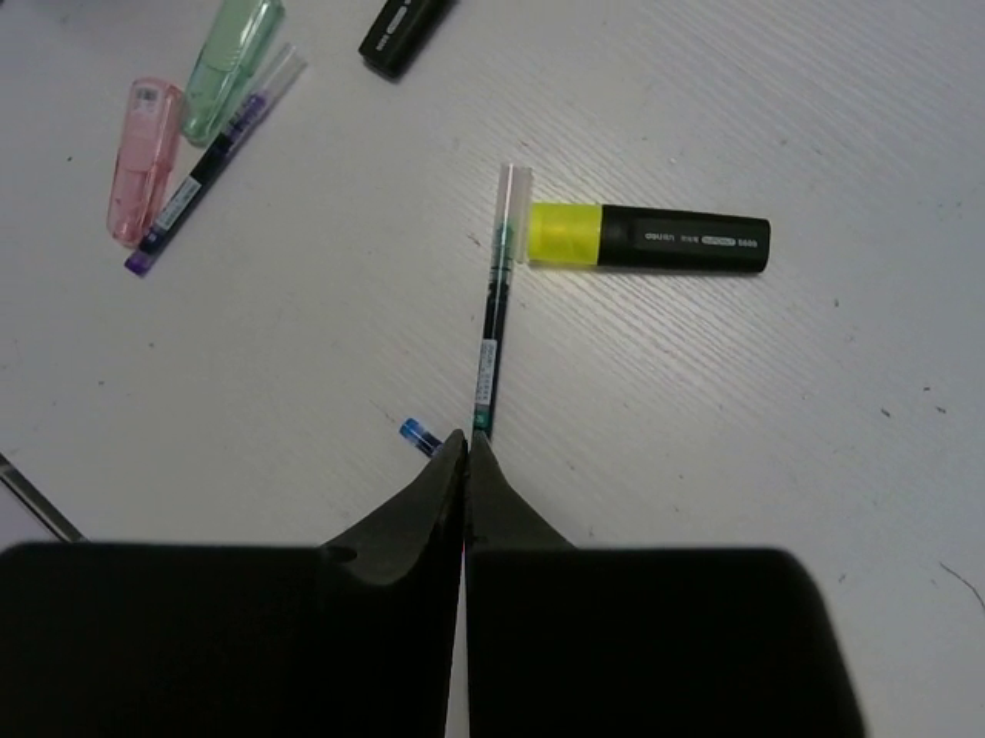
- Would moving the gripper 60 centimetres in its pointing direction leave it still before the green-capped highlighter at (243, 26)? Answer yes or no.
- no
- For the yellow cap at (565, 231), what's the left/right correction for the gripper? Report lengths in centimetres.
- Close to 3.7 centimetres right.
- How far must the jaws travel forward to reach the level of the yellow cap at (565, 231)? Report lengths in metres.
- It's 0.137 metres.
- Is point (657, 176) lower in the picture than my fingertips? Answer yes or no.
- No.
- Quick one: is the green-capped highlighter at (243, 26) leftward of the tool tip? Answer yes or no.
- yes
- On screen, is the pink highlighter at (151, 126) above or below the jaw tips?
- The pink highlighter at (151, 126) appears above the jaw tips in the picture.
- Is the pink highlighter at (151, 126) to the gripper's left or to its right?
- Looks like left.
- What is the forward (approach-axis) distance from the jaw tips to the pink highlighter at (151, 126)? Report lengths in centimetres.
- Close to 20.8 centimetres.
